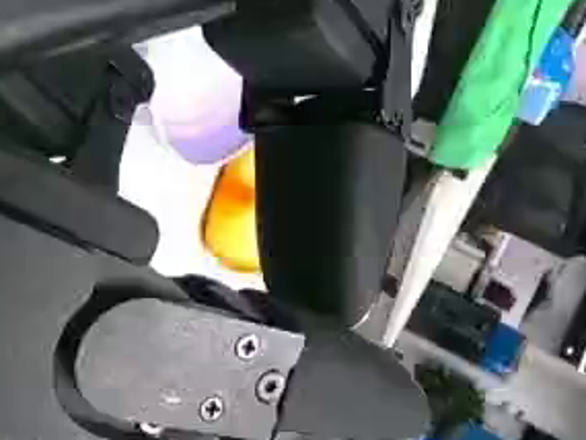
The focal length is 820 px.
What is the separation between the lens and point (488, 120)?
2.996 ft

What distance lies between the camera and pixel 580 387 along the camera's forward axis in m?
5.000

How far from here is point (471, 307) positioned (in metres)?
4.995

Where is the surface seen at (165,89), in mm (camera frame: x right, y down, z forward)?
(-57, -58, 359)

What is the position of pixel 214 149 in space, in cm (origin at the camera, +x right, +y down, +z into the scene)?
(-3.9, -3.6, 40.4)

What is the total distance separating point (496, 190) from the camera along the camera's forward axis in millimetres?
2033

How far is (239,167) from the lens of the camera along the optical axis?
47.6 centimetres

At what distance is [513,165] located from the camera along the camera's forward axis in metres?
1.953

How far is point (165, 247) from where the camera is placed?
45.4cm

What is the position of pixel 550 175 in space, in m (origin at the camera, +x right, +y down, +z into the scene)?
(0.612, -0.106, 1.927)

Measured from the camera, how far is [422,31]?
0.803m

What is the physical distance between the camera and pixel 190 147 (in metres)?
0.386
